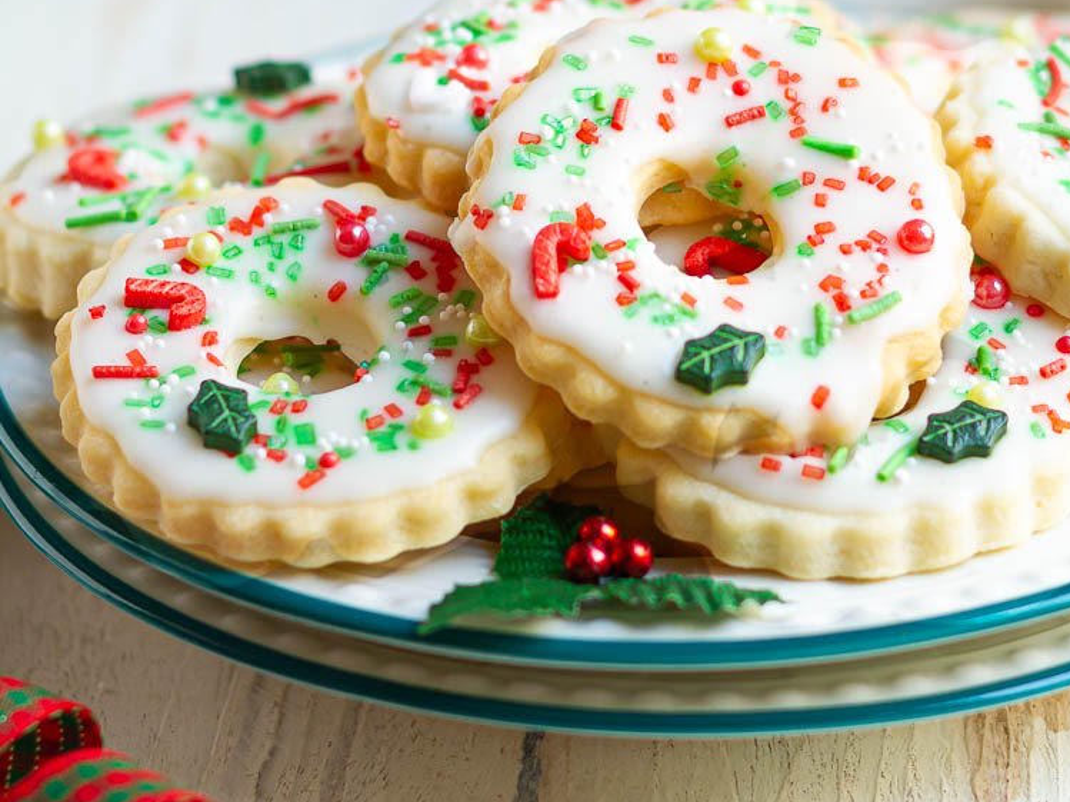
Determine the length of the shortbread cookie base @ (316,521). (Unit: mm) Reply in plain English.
The longest side of the shortbread cookie base @ (316,521) is approximately 53 mm.
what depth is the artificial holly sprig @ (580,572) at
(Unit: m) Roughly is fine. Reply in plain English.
Along the camera's viewing axis, the artificial holly sprig @ (580,572) is 0.37 m out.
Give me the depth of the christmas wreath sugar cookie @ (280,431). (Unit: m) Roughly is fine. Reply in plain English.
Measured from the camera, the christmas wreath sugar cookie @ (280,431) is 0.38 m away.
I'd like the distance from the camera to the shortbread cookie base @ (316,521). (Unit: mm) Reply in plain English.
The camera sees the shortbread cookie base @ (316,521) at a depth of 373 mm.
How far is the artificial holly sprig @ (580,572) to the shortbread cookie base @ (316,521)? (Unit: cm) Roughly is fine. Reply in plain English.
The actual distance between the artificial holly sprig @ (580,572) and the shortbread cookie base @ (316,521) is close to 3 cm.
